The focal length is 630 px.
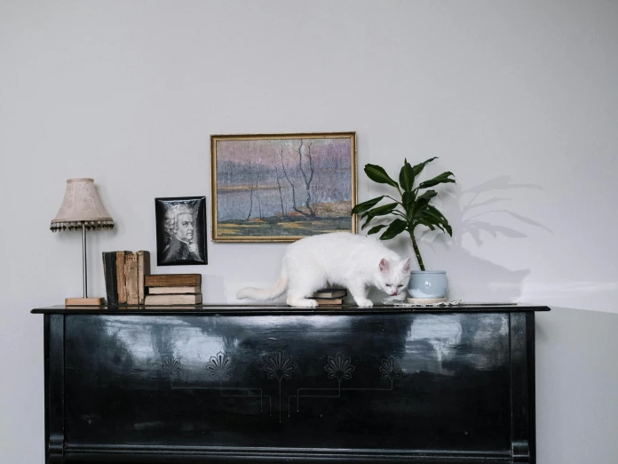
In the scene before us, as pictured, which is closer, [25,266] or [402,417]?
[402,417]

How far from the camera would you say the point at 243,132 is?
2.95m

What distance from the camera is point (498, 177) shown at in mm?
2882

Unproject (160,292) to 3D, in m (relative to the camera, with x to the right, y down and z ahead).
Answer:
(-0.66, 0.26, 2.75)

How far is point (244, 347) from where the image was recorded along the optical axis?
2.55 metres

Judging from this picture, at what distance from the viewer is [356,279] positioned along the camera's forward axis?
2.63 m

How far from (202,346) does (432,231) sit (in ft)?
3.82

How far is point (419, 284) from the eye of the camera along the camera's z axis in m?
2.65

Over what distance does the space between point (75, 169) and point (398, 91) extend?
159 centimetres

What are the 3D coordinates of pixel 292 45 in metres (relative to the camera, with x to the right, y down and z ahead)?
(-0.08, -0.88, 2.96)

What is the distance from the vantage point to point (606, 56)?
2874 mm

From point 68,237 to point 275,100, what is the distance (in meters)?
1.20

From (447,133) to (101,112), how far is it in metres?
1.65

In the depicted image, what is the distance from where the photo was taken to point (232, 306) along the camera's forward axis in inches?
107

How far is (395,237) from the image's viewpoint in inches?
114

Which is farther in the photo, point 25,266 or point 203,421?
point 25,266

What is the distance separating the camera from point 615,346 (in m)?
2.85

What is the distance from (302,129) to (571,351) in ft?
5.21

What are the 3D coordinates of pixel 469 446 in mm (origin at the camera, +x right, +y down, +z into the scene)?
(632, 846, 2489)

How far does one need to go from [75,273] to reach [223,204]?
0.81 meters

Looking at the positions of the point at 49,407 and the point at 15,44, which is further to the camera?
the point at 15,44
